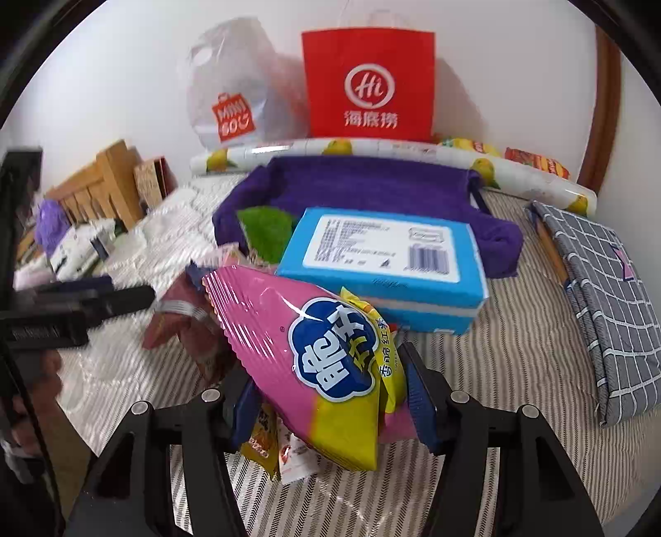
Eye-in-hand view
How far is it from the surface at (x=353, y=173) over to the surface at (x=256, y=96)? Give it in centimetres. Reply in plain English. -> The estimated distance from the surface at (x=256, y=96) to the surface at (x=353, y=173) is 23.4 cm.
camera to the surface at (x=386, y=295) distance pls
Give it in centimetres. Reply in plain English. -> Seen from the camera, the surface at (x=386, y=295) lies at a depth of 16.7 cm.
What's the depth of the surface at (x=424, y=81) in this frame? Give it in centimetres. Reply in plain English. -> From the lens, the surface at (x=424, y=81) is about 31.1 cm away.
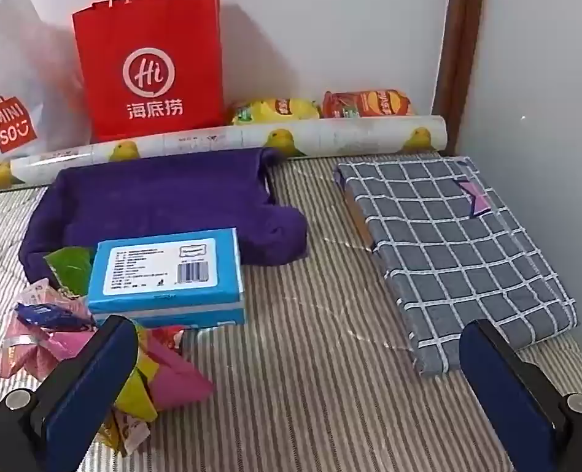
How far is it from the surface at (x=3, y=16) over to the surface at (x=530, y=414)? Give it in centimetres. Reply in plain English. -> The estimated distance from the surface at (x=530, y=414) to the surface at (x=3, y=16) is 66.1 cm.
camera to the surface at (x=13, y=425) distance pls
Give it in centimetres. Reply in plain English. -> Seen from the camera, the surface at (x=13, y=425) lies at a depth of 5.4 cm.
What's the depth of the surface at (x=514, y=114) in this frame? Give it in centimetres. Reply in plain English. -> From the lens, the surface at (x=514, y=114) is about 57.3 cm away.
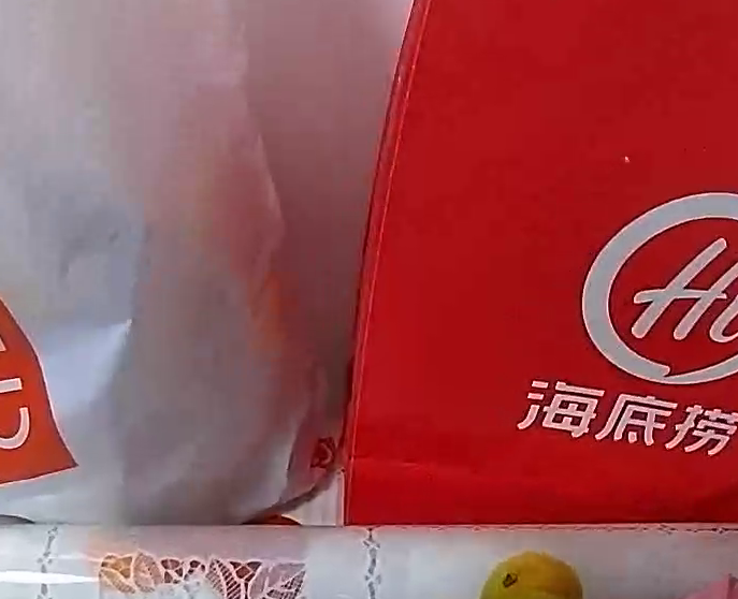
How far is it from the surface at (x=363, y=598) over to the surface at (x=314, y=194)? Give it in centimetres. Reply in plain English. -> The estimated distance from the surface at (x=314, y=194) to the surface at (x=363, y=598) is 18.6 cm.
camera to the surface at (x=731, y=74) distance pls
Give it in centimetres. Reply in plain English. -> Seen from the camera, the surface at (x=731, y=74) lies at a depth of 16.5 cm.
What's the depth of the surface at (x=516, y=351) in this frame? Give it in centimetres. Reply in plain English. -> From the lens, the surface at (x=516, y=351) is about 23.0 cm away.
